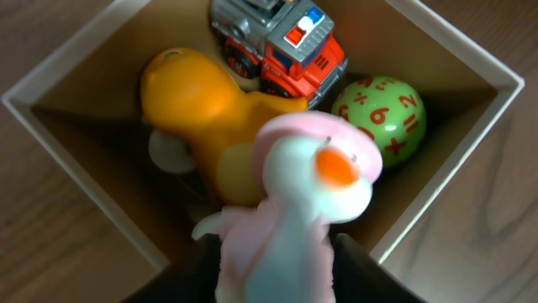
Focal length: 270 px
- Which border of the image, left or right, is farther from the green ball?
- left
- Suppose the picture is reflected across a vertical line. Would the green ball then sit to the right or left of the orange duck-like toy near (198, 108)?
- left
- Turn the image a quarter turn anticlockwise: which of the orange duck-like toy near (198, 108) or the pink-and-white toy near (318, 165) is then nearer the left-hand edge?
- the orange duck-like toy
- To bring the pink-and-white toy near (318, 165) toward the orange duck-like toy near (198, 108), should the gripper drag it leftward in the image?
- yes
